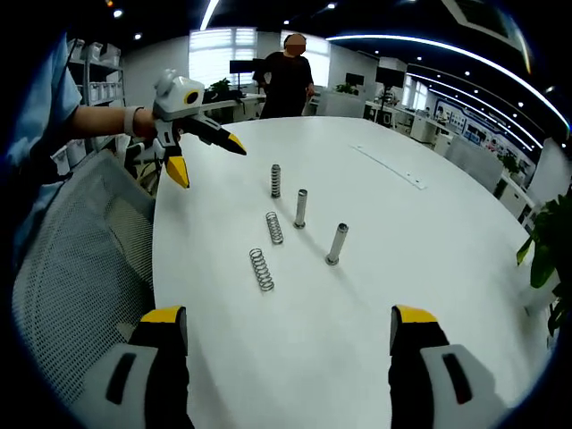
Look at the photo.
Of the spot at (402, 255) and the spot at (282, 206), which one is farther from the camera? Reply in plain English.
The farther one is the spot at (282, 206).
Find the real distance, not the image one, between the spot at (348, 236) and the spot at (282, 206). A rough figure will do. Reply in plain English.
It comes to 12 centimeters.
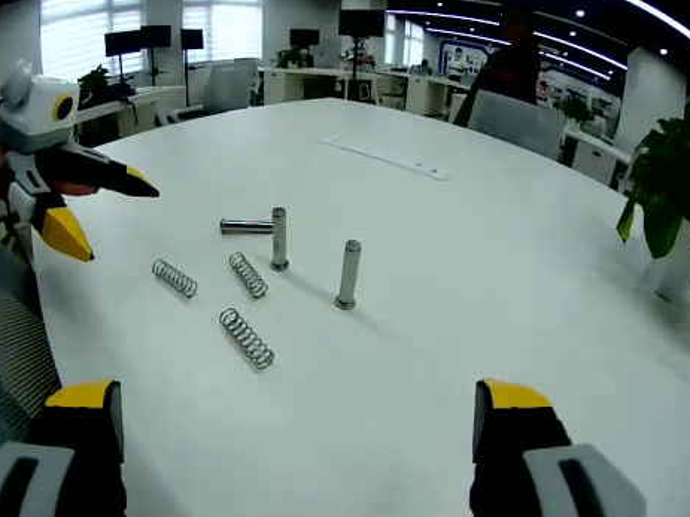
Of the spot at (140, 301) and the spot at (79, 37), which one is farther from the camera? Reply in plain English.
The farther one is the spot at (79, 37).
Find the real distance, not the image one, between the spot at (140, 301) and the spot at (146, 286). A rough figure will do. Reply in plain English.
It comes to 2 centimeters.
